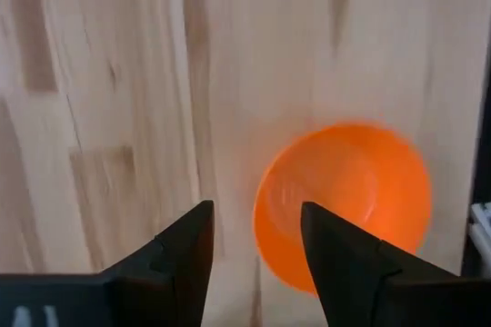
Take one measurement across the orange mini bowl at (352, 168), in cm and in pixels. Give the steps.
Actual size: about 12.2 cm
Opposite edges: (256, 236), (424, 168)
Size in pixels = sqrt((424 - 256)^2 + (236 - 168)^2) = 181 px
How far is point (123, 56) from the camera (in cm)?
19.9
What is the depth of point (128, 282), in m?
0.04
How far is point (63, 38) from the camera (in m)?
0.19
